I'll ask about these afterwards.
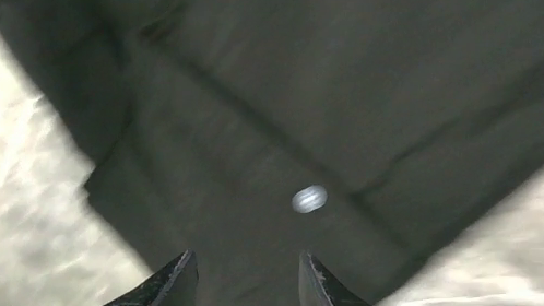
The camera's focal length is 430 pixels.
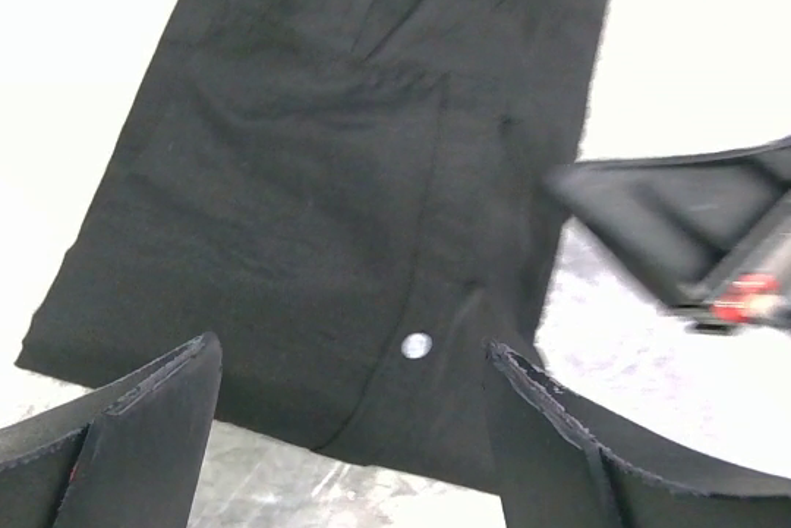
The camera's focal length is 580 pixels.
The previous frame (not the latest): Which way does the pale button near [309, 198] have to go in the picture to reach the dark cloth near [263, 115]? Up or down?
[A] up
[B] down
A
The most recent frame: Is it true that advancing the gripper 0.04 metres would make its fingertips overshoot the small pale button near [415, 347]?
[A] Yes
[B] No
B
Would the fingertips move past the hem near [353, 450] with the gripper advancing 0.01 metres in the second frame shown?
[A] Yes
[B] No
B
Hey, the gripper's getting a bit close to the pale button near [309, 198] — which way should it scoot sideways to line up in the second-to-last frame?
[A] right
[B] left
A
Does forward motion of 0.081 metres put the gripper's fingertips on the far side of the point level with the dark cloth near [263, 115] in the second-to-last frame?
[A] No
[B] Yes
A
